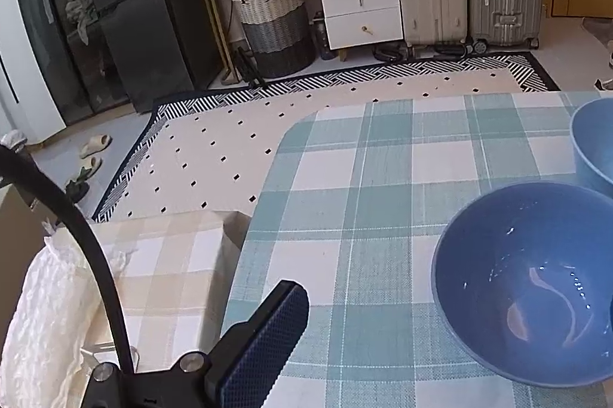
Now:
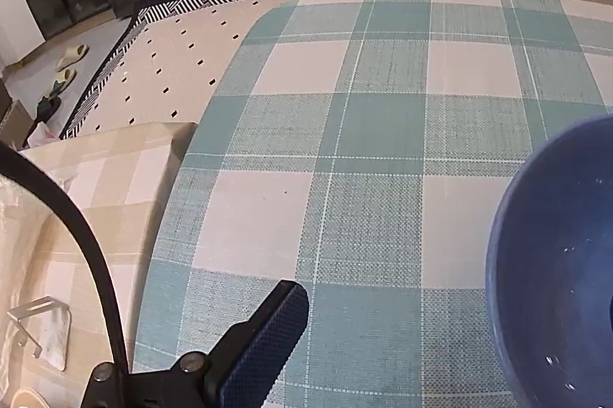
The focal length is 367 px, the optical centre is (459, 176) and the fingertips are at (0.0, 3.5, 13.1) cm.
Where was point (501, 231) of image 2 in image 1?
[436, 265]
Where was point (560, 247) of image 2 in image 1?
[488, 272]
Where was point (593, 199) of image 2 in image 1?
[507, 235]
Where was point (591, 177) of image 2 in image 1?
[501, 222]
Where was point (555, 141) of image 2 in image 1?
[472, 204]
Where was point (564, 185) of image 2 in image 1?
[483, 228]
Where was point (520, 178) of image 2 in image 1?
[447, 229]
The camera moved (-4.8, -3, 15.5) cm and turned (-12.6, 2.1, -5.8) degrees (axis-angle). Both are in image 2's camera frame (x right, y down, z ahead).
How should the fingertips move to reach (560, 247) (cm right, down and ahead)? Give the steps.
Match in image 1: (488, 272)
Lens distortion: small
Without the rotation = (488, 272) rotated by (12.6, -2.1, 5.8) degrees = (468, 191)
Disparity in x = 468 - 560 = -92 px
Pixels from centre = 468 - 459 = 9 px
Depth = (focal length · move right - pixels from centre · move ahead) / disparity = (367 · (-4.8) - 9 · 15.5) / (-92) = (-1761.6 - 139.5) / (-92) = -1901.1 / (-92) = 20.7 cm
Right of the camera ≈ 5.9 cm
Down from the camera ≈ 4.2 cm
From the fingertips = (right, down, depth) - fingertips = (5.9, 4.2, 20.7) - (0.0, 3.5, 13.1) = (5.9, 0.7, 7.6) cm
If I closed now, would that point be between the fingertips? no
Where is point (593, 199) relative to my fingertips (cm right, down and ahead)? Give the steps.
Match in image 1: (507, 235)
Lens distortion: small
Without the rotation = (507, 235) rotated by (12.6, -2.1, 5.8) degrees = (491, 158)
Disparity in x = 491 - 593 = -102 px
Pixels from centre = 491 - 459 = 32 px
Depth = (focal length · move right - pixels from centre · move ahead) / disparity = (367 · (-4.8) - 32 · 15.5) / (-102) = (-1761.6 - 496) / (-102) = -2257.6 / (-102) = 22.1 cm
Right of the camera ≈ 8.5 cm
Down from the camera ≈ 1.5 cm
From the fingertips = (right, down, depth) - fingertips = (8.5, 1.5, 22.1) - (0.0, 3.5, 13.1) = (8.5, -2.0, 9.0) cm
If I closed now, would that point be between the fingertips? no
